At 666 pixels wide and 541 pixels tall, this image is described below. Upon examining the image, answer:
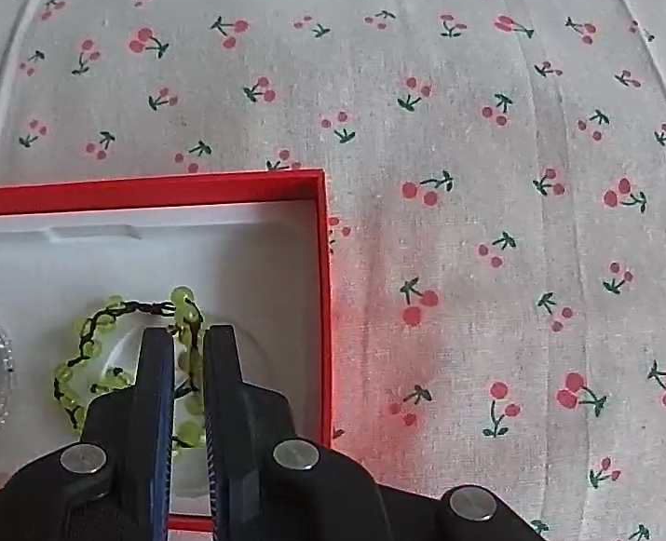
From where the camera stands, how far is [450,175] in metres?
0.207

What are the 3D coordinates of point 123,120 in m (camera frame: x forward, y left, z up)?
(0.217, 0.085, 0.061)

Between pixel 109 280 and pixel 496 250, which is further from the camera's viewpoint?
pixel 496 250

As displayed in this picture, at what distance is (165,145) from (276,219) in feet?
0.261

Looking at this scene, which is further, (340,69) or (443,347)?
(340,69)

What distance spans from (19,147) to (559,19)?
249 millimetres

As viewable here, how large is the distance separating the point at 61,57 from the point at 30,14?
0.145 feet

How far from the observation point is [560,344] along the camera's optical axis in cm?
18.6

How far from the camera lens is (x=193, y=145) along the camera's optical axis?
214mm

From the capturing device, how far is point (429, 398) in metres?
0.182

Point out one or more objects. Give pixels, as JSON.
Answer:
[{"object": "green bracelet", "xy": [81, 371]}]

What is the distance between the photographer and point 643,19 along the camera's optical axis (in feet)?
0.752

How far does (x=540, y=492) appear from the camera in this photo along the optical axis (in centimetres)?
16.8

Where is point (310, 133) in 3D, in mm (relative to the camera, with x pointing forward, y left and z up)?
(212, 8, 51)

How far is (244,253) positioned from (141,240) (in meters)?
0.033

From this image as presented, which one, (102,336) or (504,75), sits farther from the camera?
(504,75)

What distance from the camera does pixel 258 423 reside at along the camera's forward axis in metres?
0.087

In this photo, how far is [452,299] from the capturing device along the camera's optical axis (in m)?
0.193
